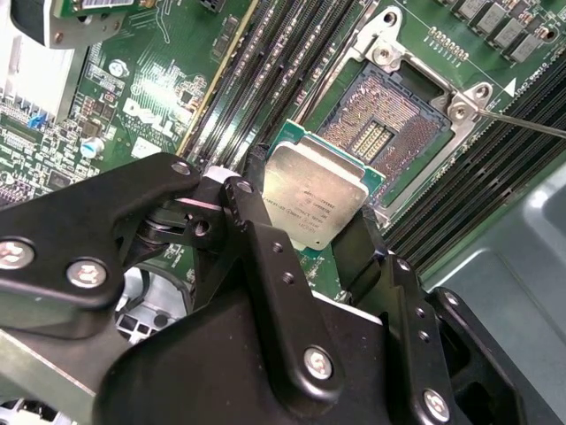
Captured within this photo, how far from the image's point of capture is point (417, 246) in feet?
0.68

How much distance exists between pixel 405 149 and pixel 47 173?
0.19 metres

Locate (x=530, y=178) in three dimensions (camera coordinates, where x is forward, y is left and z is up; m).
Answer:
(0.181, -0.130, 0.016)

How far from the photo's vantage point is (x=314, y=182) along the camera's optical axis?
14.3cm

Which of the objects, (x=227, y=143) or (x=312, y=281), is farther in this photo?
(x=312, y=281)

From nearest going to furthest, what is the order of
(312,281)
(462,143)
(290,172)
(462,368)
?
1. (462,368)
2. (290,172)
3. (462,143)
4. (312,281)

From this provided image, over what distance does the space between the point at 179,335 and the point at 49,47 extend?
9.0 cm

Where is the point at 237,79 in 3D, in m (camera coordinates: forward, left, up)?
(0.161, 0.020, 0.060)

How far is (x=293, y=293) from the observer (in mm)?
77

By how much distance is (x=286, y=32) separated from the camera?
151 mm

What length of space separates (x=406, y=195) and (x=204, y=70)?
0.398 feet

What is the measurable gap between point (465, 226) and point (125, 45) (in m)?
0.20

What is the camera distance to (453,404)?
0.236ft

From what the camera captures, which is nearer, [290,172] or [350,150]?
[290,172]

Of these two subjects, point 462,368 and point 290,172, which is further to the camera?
point 290,172

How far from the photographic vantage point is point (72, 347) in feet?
0.20

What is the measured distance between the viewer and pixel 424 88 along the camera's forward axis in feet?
0.53

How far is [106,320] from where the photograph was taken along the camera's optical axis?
2.54 inches

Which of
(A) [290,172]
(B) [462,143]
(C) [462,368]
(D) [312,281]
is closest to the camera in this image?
(C) [462,368]

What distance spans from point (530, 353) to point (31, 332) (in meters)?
0.18

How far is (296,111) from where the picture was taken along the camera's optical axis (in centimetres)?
16.8

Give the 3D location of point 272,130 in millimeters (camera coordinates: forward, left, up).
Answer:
(173, 4, 39)

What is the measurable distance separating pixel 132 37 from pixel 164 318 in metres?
0.20
